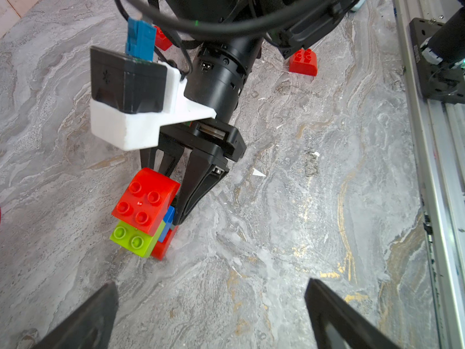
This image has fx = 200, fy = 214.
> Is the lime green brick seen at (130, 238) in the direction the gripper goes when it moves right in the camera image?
No.
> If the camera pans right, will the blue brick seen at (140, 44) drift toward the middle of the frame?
No.
